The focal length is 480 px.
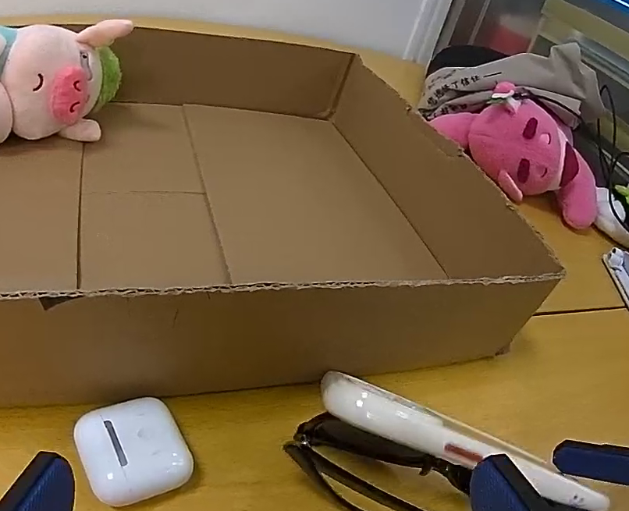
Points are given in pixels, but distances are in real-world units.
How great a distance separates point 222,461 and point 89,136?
0.910 ft

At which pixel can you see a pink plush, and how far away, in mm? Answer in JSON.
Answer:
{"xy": [528, 144], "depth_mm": 508}

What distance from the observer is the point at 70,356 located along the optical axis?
0.158 m

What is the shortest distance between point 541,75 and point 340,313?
0.585 metres

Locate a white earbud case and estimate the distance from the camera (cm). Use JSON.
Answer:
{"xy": [133, 448], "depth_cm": 16.2}

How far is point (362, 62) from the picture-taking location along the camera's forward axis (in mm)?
466

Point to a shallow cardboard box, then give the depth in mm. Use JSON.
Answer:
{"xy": [122, 296], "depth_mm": 145}

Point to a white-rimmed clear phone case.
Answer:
[403, 415]

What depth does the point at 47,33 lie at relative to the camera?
0.290 meters

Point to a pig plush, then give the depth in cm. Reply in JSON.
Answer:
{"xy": [6, 90], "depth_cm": 27.7}

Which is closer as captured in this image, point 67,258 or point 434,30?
point 67,258

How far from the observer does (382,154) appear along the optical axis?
0.440 metres

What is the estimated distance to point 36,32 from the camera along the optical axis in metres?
0.287

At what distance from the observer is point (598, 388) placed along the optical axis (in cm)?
32.0

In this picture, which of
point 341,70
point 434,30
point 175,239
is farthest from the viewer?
point 434,30

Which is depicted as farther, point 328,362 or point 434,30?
point 434,30

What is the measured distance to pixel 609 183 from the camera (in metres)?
0.662

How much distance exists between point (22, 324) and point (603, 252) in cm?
62.4

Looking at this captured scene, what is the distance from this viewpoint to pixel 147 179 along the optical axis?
33.1cm

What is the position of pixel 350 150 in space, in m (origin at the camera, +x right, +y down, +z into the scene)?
(0.037, -0.107, 0.479)

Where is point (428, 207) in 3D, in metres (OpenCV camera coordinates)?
(0.092, -0.040, 0.382)

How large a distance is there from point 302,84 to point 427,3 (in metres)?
0.715
